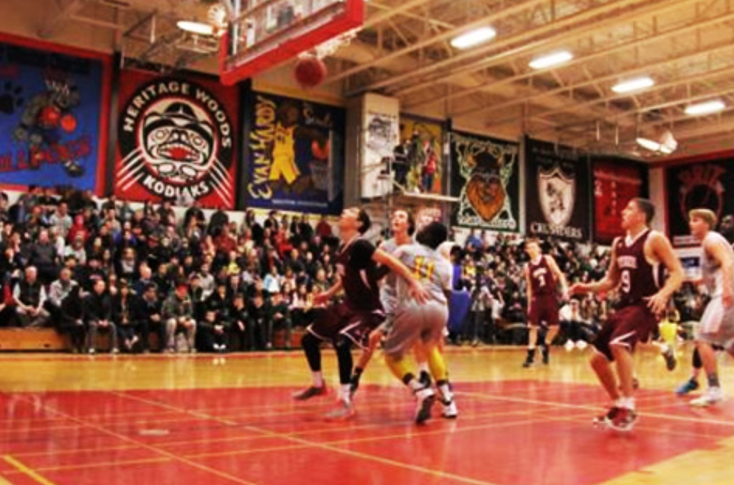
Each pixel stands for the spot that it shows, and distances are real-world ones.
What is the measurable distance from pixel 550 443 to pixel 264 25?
17.9ft

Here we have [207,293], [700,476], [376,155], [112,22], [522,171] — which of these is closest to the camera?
[700,476]

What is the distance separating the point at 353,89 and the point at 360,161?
2239 millimetres

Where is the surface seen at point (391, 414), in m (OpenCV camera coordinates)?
(0.20, 1.34, 6.34)

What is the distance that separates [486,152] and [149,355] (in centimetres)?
1522

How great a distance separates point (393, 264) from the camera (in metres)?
5.63

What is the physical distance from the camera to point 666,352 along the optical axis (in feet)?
33.3

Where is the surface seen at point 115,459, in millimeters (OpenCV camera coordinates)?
(-1301, 1124, 4277)

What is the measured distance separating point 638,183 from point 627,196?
108 cm

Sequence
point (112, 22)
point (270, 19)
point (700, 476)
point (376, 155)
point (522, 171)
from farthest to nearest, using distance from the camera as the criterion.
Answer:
point (522, 171) > point (376, 155) > point (112, 22) > point (270, 19) > point (700, 476)

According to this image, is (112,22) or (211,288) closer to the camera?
(211,288)

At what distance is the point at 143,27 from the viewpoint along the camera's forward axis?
18.8 m

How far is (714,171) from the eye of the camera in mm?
29226

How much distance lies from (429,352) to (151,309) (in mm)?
9665

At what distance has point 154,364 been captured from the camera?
11.3 m

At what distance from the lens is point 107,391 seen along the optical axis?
7595mm

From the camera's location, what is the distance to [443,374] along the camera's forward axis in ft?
20.1

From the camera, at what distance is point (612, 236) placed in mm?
29661

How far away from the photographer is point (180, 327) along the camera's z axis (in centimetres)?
1493

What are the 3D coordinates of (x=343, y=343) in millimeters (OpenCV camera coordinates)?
(-174, 761, 6150)

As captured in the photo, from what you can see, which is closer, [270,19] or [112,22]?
[270,19]

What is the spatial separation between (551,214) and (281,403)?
72.0 ft

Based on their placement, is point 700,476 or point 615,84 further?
point 615,84
